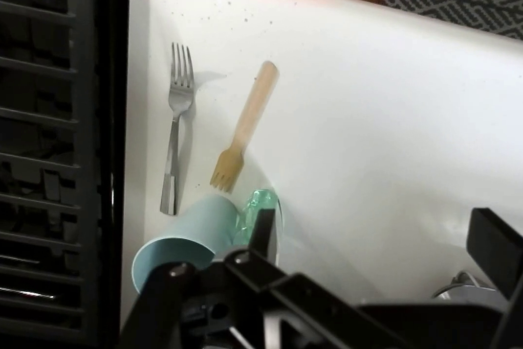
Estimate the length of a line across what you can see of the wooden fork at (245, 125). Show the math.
True size ≈ 15.9 cm
Edge pixels: (220, 188), (271, 62)
Size in pixels = √((271 − 220)² + (188 − 62)²) = 136 px
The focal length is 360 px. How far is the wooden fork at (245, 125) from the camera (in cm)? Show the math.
Distance from the camera = focal length × true size ÷ size in pixels = 360 × 15.9 ÷ 136 = 42.1 cm
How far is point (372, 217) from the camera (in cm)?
44.9
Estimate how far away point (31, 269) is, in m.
0.473
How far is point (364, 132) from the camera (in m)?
0.408
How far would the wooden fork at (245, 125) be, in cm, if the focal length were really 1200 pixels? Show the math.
Distance from the camera = focal length × true size ÷ size in pixels = 1200 × 15.9 ÷ 136 = 140.3 cm
